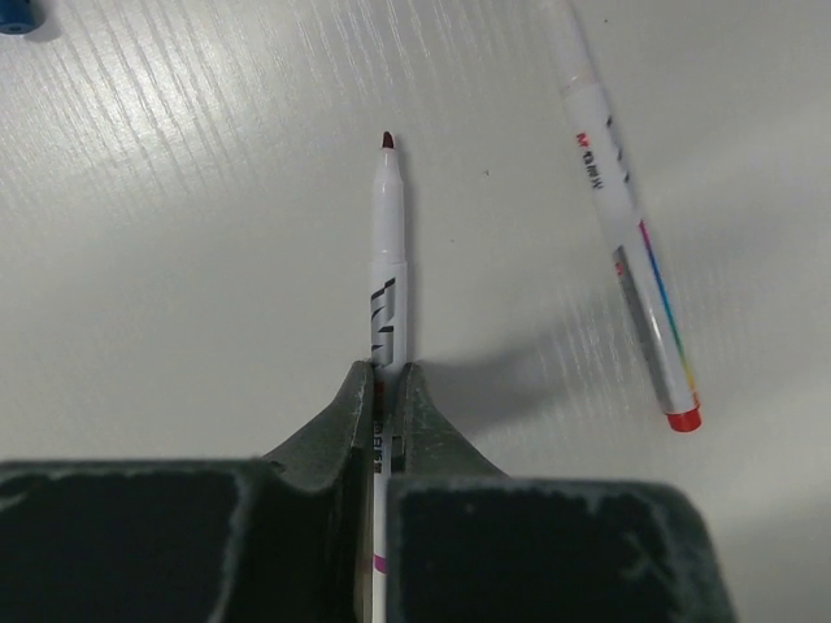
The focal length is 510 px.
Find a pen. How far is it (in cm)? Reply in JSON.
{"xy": [587, 109], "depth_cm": 12.8}
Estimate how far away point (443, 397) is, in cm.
14.9
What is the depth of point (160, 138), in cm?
13.1
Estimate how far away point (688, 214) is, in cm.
13.5
